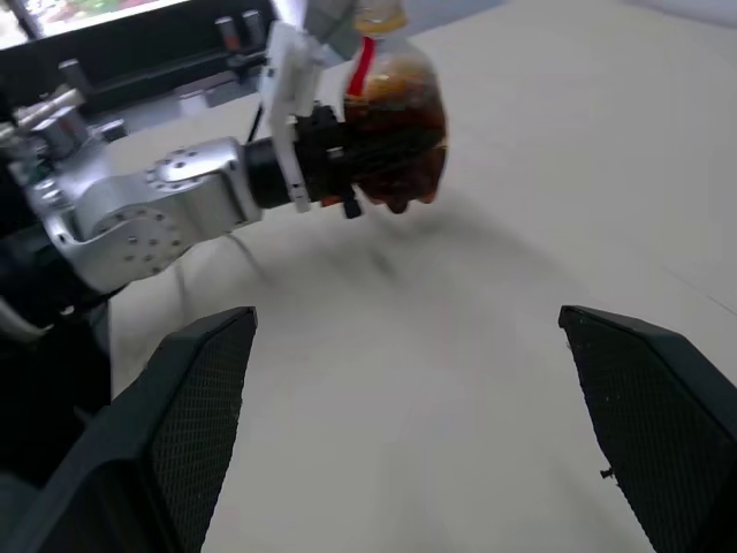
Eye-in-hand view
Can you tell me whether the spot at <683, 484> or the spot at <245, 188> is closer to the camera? Closer: the spot at <683, 484>
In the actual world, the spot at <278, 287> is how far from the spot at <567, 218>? Straight line: 0.246 meters.
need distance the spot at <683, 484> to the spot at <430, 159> Roughly 0.284 meters.
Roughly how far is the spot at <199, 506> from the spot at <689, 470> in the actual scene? My estimate is 0.073 meters.
